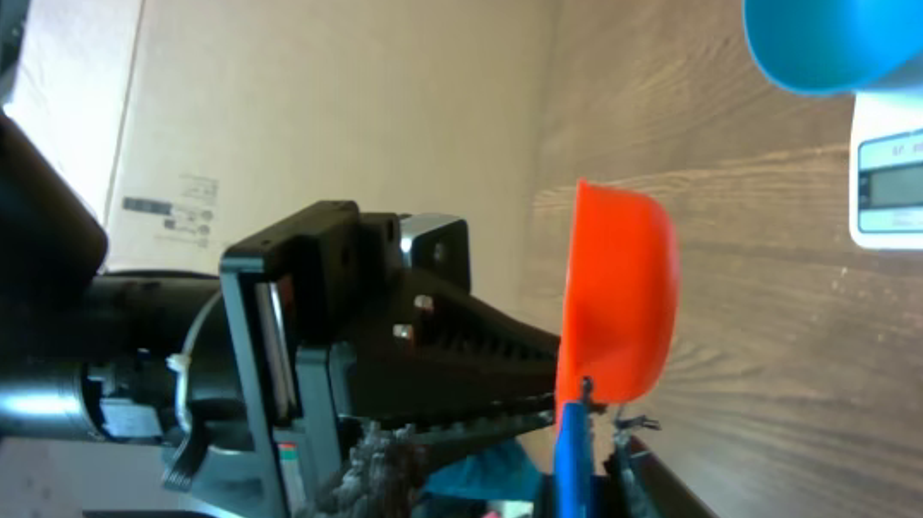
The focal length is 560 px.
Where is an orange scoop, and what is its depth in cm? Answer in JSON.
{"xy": [621, 265], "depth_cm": 13.2}
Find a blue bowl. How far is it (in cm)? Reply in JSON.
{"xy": [867, 19], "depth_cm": 31.0}
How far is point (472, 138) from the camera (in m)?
0.97
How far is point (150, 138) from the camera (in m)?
0.81
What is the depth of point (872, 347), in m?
0.33
